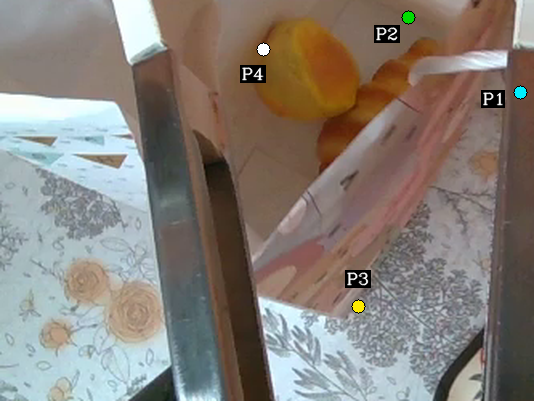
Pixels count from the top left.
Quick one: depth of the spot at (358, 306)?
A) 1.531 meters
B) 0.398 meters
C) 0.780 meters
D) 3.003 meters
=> B) 0.398 meters
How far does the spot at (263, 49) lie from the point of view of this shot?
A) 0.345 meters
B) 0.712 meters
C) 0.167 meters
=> A) 0.345 meters
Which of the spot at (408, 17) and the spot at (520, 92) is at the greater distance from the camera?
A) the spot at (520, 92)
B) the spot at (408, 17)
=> B) the spot at (408, 17)
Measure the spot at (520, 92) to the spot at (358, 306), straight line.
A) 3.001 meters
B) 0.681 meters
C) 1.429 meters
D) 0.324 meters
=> D) 0.324 meters
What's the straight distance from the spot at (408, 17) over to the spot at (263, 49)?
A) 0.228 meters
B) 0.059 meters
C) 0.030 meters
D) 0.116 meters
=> D) 0.116 meters
